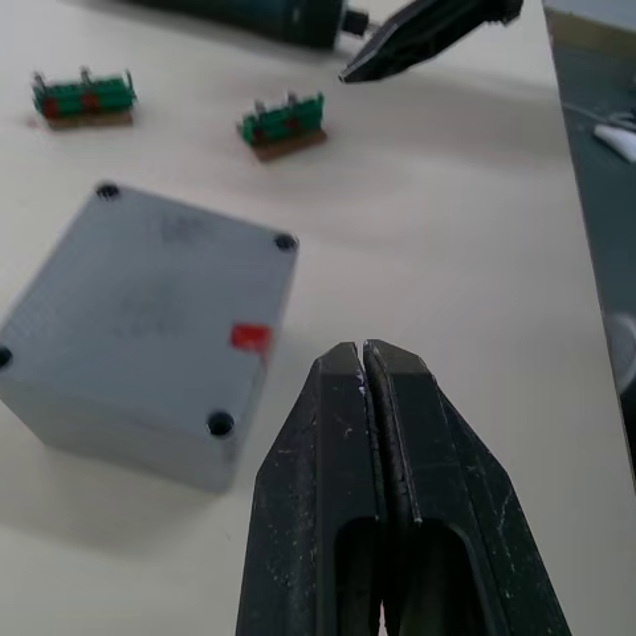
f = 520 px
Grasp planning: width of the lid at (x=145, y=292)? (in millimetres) roughly 70 mm
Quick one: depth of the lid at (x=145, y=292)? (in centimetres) Somewhere near 15.0 cm.
